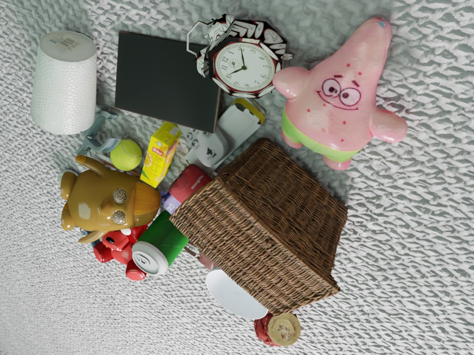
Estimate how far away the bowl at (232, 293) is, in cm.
110.7
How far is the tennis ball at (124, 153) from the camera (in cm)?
107.8
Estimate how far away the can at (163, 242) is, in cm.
112.2
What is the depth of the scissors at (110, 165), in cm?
112.7
